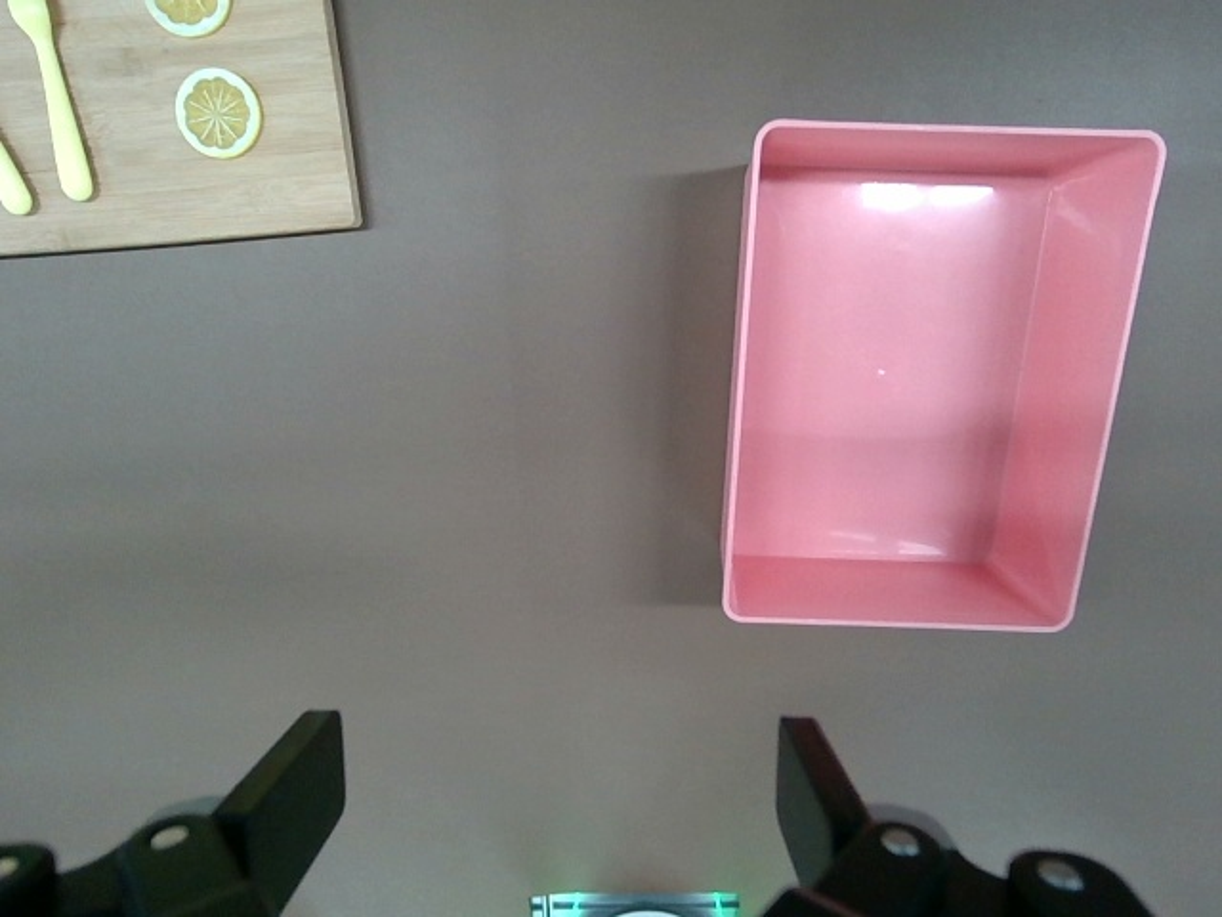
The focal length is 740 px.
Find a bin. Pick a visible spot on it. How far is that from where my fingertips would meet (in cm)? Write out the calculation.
Where the fingertips would meet: pixel (567, 730), depth ~ 16.4 cm
Bin: pixel (1077, 383), depth ~ 49.7 cm
Forward = object depth - fingertip depth = 49.7 - 16.4 = 33.3 cm
Right of the fingertips ~ 32.4 cm
Down from the fingertips ~ -11.3 cm
Distance = sqrt(forward**2 + right**2 + down**2) = sqrt(33.3**2 + 32.4**2 + (-11.3)**2) = 47.8 cm
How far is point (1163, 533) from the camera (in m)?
0.59
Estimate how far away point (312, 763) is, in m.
0.14
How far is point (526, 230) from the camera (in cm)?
54.4
